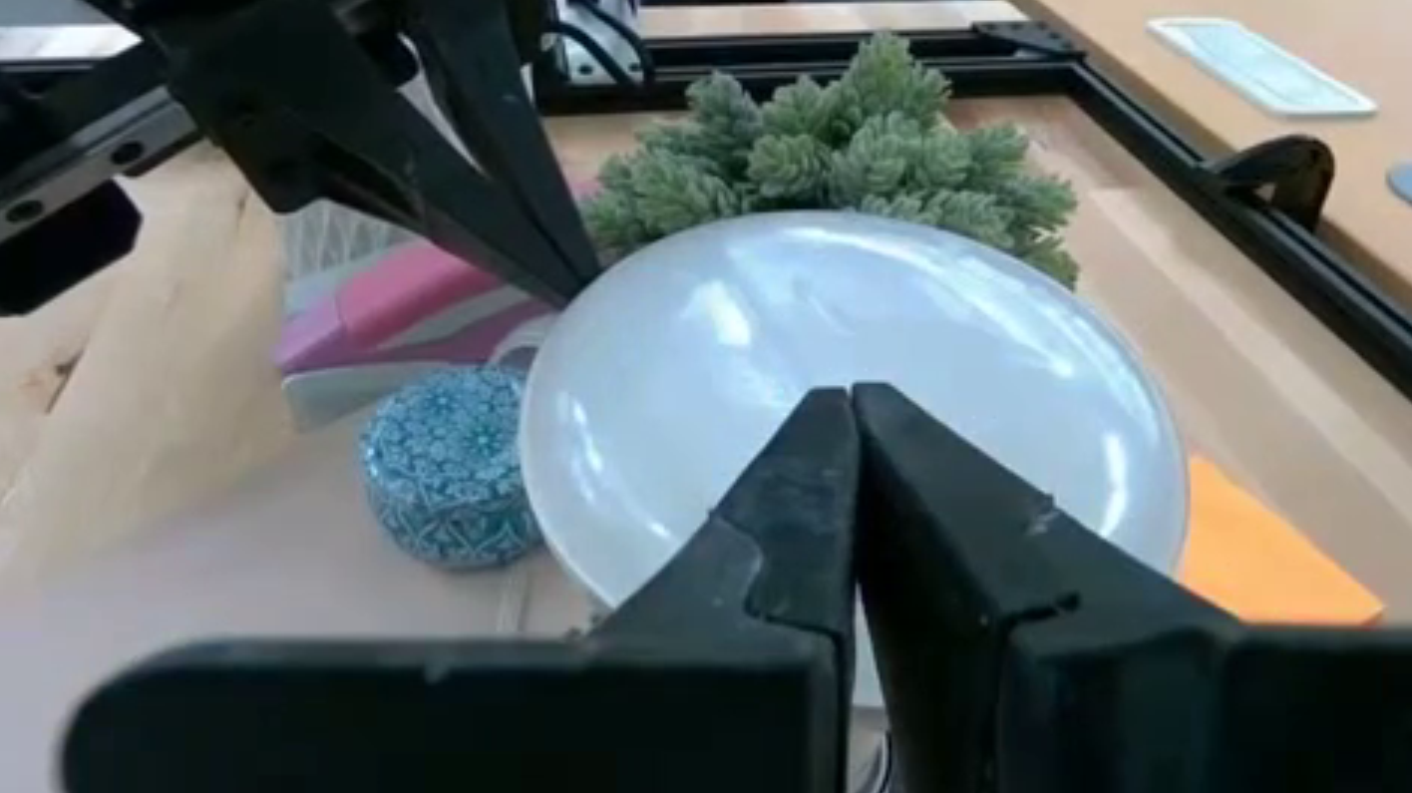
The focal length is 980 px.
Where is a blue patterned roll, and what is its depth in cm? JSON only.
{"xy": [438, 438], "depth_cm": 29.1}
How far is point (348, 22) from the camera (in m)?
0.20
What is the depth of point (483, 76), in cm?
18.9
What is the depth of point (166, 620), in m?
0.29
